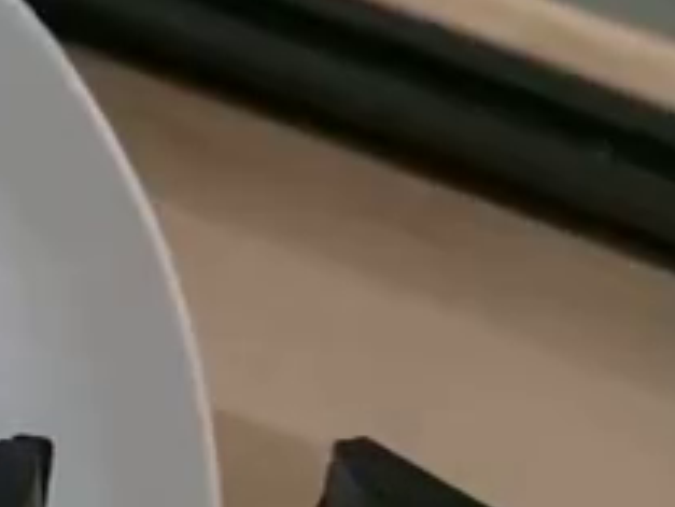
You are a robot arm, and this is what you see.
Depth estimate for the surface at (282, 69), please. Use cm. roughly 18.8 cm
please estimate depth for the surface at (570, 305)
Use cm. roughly 19.9 cm
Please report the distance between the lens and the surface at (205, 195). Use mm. roughly 191 mm
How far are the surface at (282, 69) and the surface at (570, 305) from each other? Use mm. roughly 66 mm
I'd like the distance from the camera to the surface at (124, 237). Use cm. roughly 16.7 cm
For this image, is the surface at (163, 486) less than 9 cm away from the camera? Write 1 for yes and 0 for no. 0
